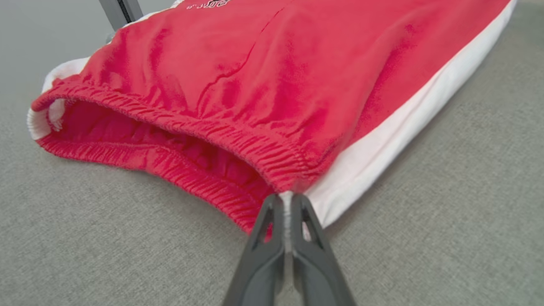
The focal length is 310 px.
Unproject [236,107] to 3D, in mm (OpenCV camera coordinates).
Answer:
(-18, -24, 171)

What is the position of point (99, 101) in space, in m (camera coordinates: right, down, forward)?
(-0.096, -0.028, 0.180)

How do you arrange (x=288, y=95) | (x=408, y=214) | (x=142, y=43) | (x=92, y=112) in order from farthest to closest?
1. (x=142, y=43)
2. (x=92, y=112)
3. (x=288, y=95)
4. (x=408, y=214)

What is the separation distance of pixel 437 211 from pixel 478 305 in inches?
1.93

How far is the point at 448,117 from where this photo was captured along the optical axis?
0.651ft

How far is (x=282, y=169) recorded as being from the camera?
0.122m

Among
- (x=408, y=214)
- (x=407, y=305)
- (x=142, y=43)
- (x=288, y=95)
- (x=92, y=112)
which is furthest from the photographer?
(x=142, y=43)

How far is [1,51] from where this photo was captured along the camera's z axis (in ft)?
1.692

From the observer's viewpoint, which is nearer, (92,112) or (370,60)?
(370,60)

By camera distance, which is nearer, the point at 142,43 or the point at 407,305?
the point at 407,305

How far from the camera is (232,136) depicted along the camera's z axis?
142 mm

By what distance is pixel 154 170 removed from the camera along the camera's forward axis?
178mm

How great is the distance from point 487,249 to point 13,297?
0.234m

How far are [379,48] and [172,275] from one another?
0.171 meters

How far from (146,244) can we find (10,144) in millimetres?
151

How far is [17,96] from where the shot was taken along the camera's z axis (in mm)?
279

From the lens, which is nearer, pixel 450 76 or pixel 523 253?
pixel 523 253

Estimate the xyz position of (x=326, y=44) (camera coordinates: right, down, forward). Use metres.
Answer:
(0.038, -0.074, 0.214)

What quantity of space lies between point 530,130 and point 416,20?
0.107 meters

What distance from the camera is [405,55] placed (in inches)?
7.70

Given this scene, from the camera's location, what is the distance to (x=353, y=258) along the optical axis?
0.143 m

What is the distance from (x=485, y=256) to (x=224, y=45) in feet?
0.670

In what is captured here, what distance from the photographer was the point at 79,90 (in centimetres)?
18.8
